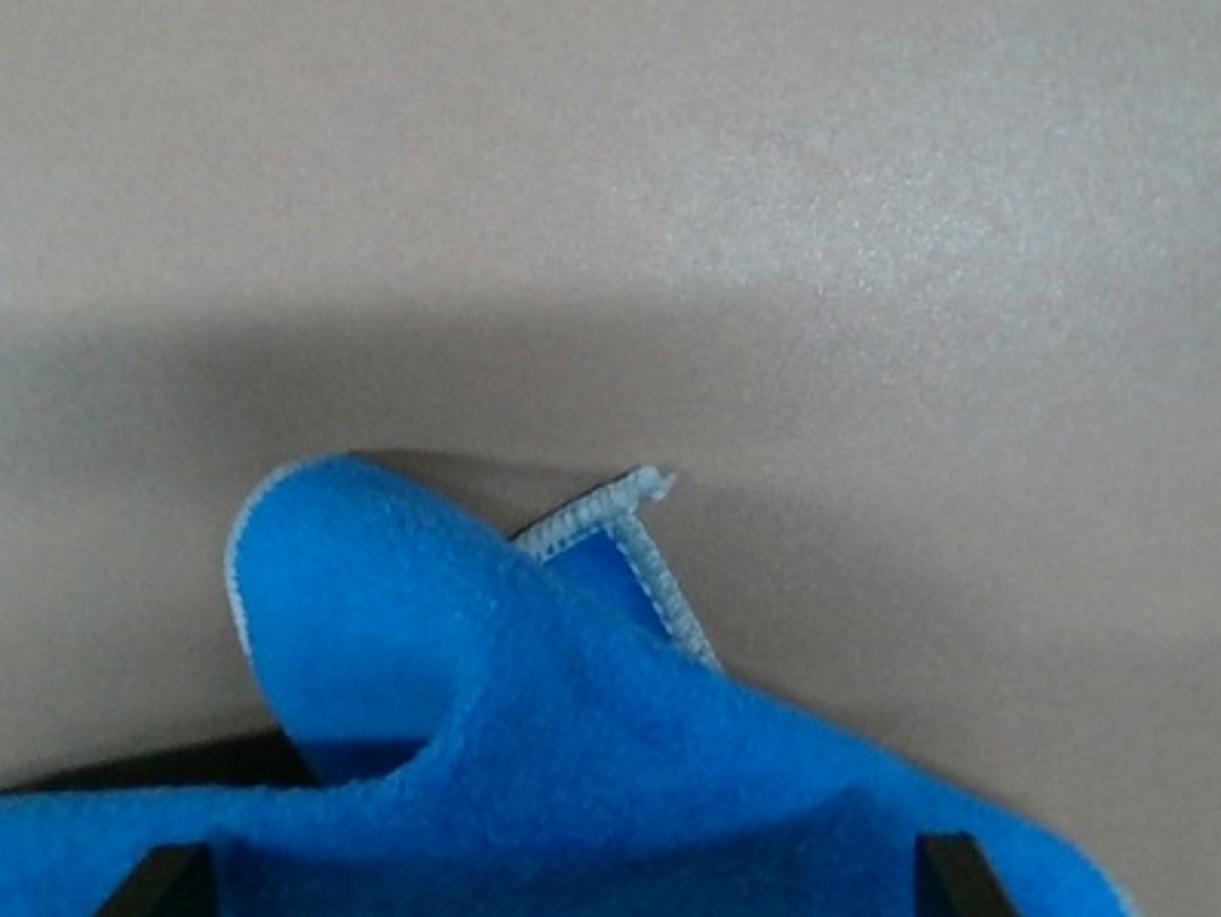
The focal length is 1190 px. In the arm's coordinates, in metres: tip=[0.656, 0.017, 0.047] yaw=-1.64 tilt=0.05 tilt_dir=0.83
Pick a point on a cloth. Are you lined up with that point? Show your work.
Cloth: pixel (612, 909)
Spot straight below the gripper: (577, 820)
Gap right in the image ≈ 0.005 m
Gap up in the image ≈ -0.016 m
Image right, in the arm's axes = (cos(yaw), sin(yaw)) = (cos(-1.64), sin(-1.64)) = (-0.069, -0.998)
Image up, in the arm's axes = (-sin(yaw), cos(yaw)) = (0.998, -0.069)
Move = gap right * image right + gap up * image up = 0.005 * (-0.069, -0.998) + (-0.016) * (0.998, -0.069) = (-0.016, -0.004) m
Goal = tip + move = (0.656, 0.017) + (-0.016, -0.004) = (0.640, 0.013) m
Distance to move = sqrt((-0.016)^2 + (-0.004)^2) = 0.016 m
Lined up (within 0.02 m)? 0.016 < 0.02, so yes
